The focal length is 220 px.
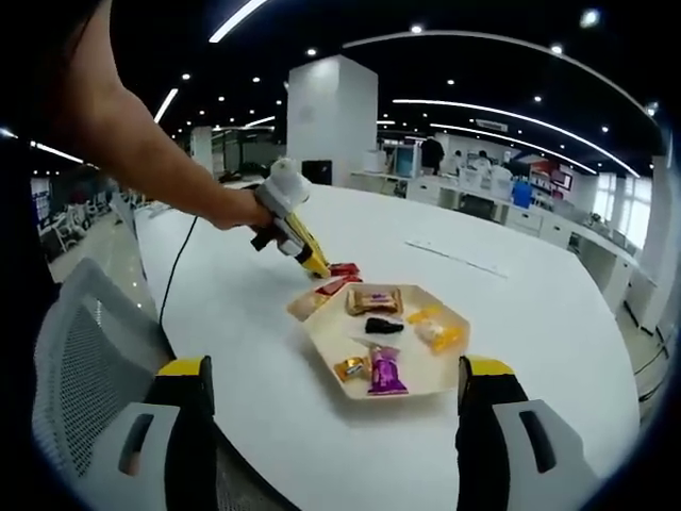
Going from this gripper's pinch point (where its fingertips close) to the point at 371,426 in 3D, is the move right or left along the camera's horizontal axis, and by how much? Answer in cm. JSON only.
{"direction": "right", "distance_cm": 2.2}

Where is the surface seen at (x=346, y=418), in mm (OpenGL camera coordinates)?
(8, -157, -182)

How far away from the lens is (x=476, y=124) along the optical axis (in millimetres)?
4206

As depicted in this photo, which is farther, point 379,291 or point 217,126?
point 217,126

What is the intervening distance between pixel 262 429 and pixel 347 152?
310.7 cm

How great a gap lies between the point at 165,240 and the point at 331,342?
0.659 metres

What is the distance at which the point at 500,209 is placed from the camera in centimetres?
242.6

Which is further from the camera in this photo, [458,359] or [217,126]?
[217,126]

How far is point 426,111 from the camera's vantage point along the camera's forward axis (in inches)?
184.94

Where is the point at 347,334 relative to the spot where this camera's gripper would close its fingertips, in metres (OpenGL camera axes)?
(0.001, -0.044, -0.160)

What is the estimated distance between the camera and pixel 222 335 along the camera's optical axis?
0.272m

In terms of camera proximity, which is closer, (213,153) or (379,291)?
(379,291)

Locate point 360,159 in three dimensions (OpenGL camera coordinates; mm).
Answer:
(321, 1465, -3030)

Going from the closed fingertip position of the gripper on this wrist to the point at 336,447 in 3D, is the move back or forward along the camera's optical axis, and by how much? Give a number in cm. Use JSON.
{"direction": "forward", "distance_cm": 2.5}

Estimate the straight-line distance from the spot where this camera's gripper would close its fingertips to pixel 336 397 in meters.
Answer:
0.120

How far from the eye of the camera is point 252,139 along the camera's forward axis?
16.564 feet

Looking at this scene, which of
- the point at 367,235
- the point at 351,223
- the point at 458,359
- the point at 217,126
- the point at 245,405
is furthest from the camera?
the point at 217,126

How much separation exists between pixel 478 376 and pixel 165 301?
448mm

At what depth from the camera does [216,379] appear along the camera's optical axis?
20.7 centimetres

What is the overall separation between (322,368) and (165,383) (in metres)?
0.200

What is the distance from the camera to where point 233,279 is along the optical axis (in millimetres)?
403

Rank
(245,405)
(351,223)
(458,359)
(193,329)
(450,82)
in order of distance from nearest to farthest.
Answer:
(245,405), (458,359), (193,329), (351,223), (450,82)

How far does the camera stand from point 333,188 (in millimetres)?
1372

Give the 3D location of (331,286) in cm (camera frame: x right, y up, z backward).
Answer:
(-1.1, -4.5, -37.3)

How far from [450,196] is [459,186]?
0.448m

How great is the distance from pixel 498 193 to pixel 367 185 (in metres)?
1.916

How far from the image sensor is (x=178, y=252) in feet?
1.644
